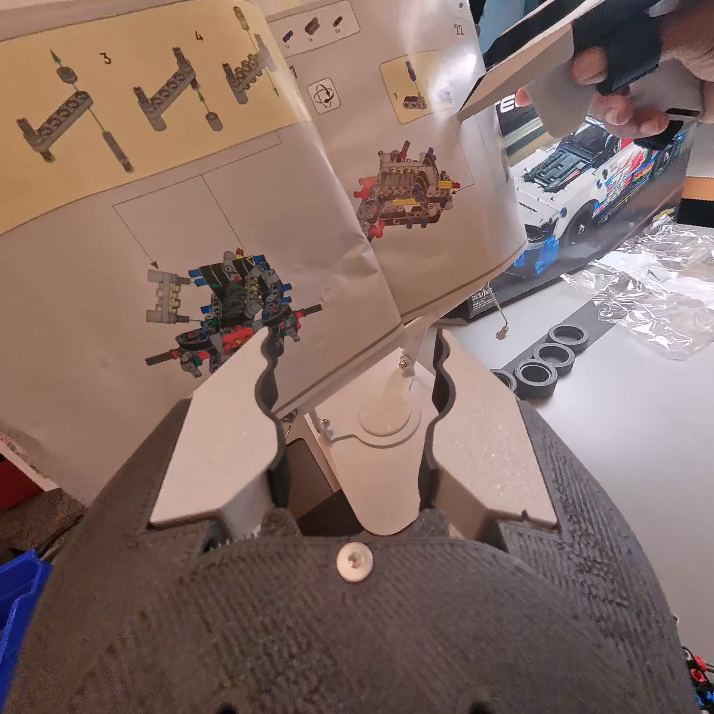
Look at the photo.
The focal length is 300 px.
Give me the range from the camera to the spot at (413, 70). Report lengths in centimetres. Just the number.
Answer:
18.7
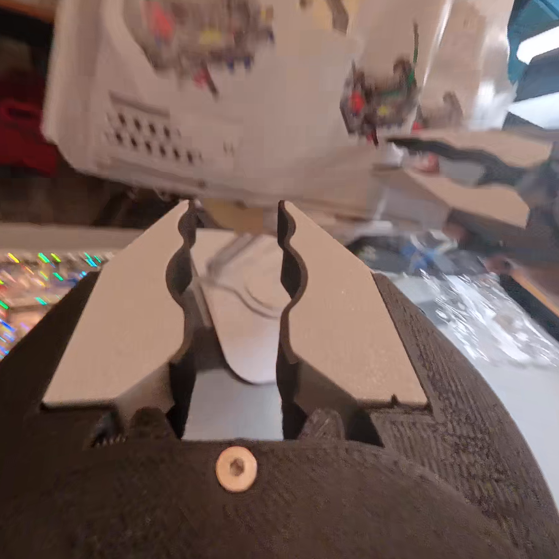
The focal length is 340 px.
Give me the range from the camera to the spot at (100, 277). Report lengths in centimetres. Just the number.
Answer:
8.7
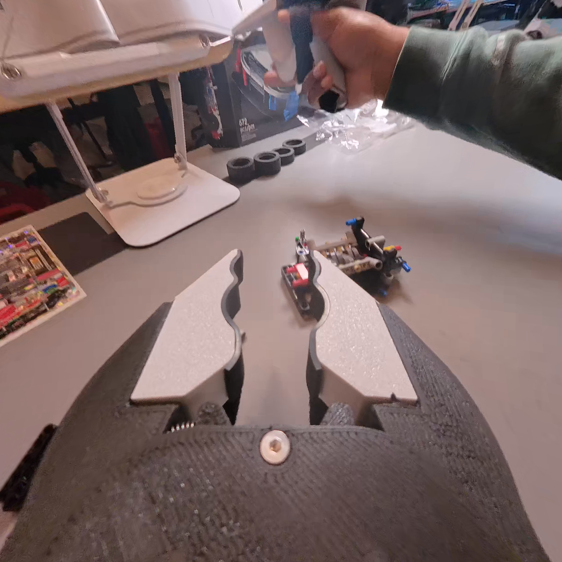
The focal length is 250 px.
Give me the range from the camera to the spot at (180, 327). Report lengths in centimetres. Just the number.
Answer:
8.3
